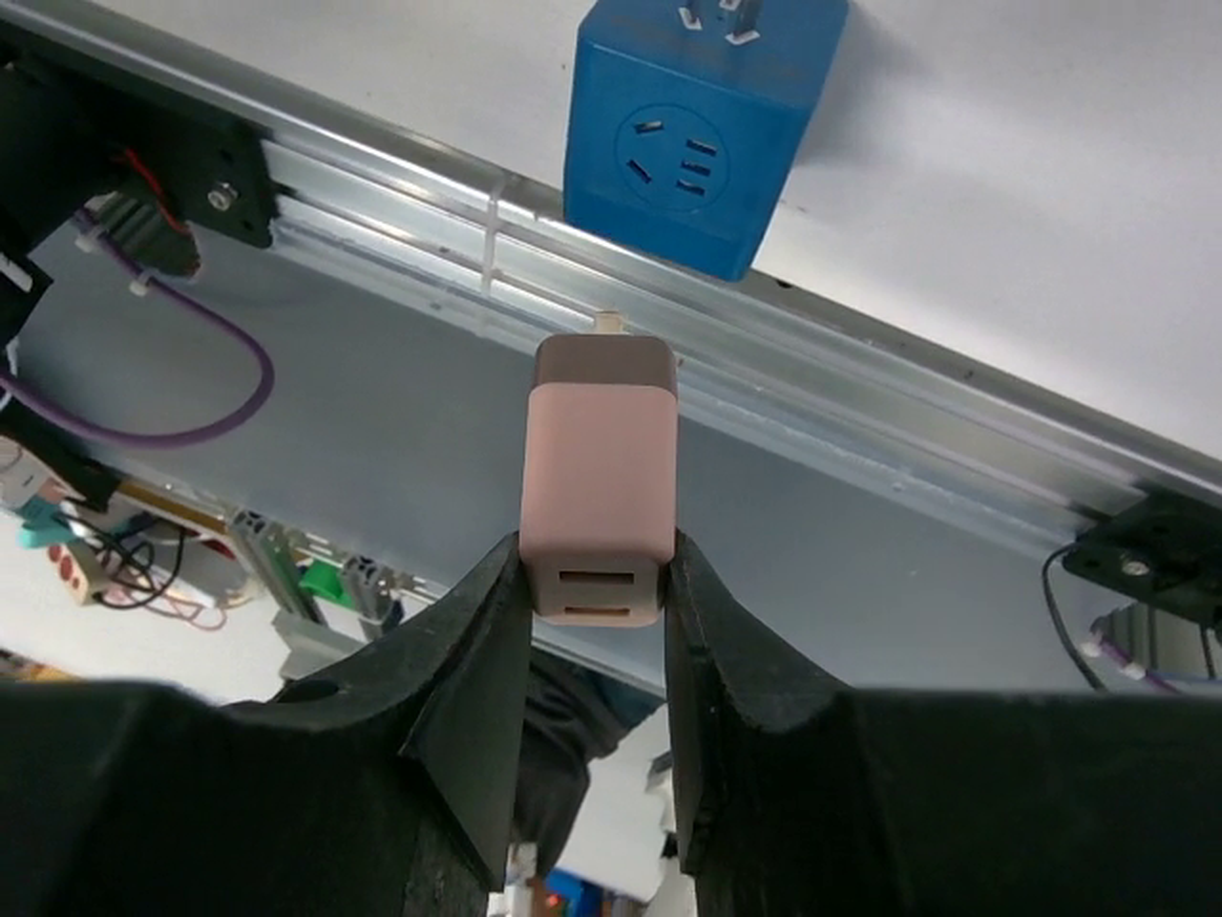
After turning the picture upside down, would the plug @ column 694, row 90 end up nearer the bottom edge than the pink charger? yes
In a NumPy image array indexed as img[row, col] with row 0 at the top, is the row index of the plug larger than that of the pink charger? no
